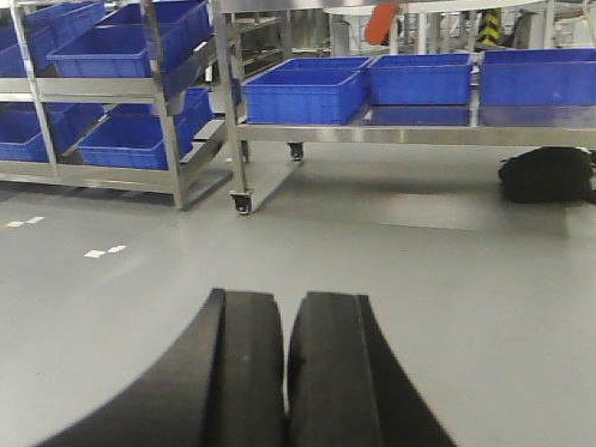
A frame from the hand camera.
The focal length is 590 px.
further back: the spot at pixel (x=222, y=322) or the spot at pixel (x=70, y=409) - The spot at pixel (x=70, y=409)
the spot at pixel (x=519, y=426) depth value - 1.32 meters
the spot at pixel (x=389, y=441) range from camera - 0.08 meters
the spot at pixel (x=156, y=64) depth from viewpoint - 2.18 meters
closer to camera (the spot at pixel (x=66, y=130) vs the spot at pixel (x=355, y=254)) - The spot at pixel (x=355, y=254)
direct distance the spot at pixel (x=355, y=254)–the spot at pixel (x=389, y=441) - 1.96 meters
